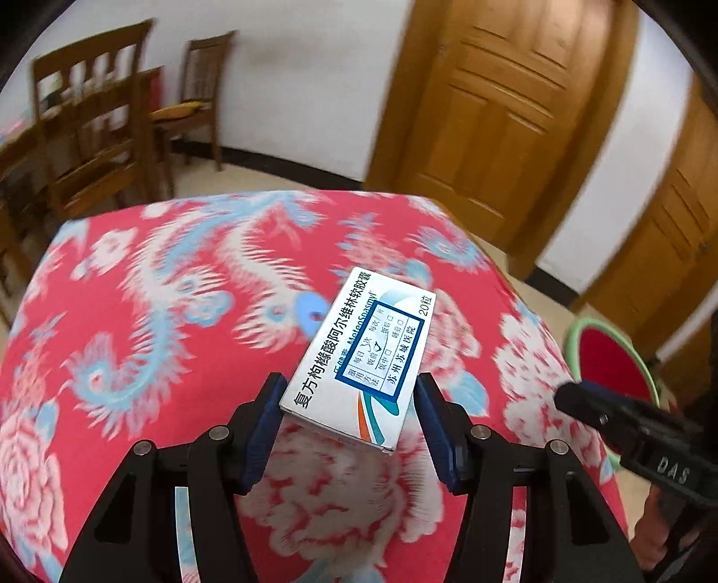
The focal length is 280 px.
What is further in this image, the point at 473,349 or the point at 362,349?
the point at 473,349

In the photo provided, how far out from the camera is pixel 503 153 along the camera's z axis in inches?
43.41

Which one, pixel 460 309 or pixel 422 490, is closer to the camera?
pixel 422 490

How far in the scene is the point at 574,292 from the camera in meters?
1.164

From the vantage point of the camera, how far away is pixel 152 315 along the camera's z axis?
0.568 feet

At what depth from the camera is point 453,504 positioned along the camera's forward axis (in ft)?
0.429

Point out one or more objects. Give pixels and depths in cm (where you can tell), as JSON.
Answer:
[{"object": "bin", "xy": [601, 354]}, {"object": "red flowered tablecloth", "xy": [179, 314], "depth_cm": 18.0}]

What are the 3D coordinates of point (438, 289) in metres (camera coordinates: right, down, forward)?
(0.081, -0.017, 0.253)

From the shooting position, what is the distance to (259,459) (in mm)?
77

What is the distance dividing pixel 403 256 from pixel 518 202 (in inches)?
53.73

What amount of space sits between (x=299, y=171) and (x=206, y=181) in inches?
22.28

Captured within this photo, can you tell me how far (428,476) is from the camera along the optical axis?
143 millimetres

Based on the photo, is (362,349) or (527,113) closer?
(362,349)

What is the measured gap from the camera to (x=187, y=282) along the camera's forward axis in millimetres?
200

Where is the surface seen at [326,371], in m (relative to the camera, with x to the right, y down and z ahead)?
(-0.011, 0.027, 0.113)

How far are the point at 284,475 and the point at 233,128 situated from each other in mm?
1821

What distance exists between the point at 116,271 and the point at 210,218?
0.381ft

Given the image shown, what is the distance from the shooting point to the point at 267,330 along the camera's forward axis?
0.189m
